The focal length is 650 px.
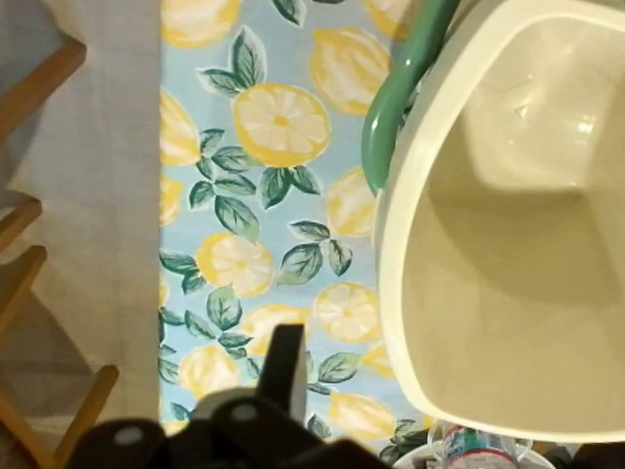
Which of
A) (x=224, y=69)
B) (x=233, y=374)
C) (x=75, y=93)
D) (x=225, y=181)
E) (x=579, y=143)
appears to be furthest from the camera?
(x=75, y=93)

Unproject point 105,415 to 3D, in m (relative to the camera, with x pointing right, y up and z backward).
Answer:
(-0.644, -0.568, -2.060)

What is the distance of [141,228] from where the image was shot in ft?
5.342

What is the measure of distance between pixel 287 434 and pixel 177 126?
1.570 feet

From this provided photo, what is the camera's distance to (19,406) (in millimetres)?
2080

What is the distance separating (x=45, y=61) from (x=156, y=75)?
0.209m

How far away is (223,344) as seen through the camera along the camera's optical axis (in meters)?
0.704

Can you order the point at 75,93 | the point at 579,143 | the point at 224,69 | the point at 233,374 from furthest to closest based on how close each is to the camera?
the point at 75,93
the point at 233,374
the point at 224,69
the point at 579,143

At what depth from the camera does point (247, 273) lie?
2.106 feet

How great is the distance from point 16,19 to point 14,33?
3.1 cm

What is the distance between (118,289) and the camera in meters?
1.755

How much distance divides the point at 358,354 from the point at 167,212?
0.248 meters

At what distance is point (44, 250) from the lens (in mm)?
1699

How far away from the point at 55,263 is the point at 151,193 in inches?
14.32

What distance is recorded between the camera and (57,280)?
175.7 centimetres

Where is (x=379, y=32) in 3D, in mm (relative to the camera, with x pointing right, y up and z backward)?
(51, 150, -489)

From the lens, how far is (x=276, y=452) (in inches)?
4.07

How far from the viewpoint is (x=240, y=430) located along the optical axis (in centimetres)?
11.0

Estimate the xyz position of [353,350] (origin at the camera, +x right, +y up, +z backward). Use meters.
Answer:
(0.044, -0.125, -0.688)

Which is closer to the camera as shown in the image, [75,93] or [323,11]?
[323,11]

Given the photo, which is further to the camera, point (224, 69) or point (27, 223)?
point (27, 223)

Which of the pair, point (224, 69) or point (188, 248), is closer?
point (224, 69)

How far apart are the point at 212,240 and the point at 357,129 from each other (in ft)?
0.598
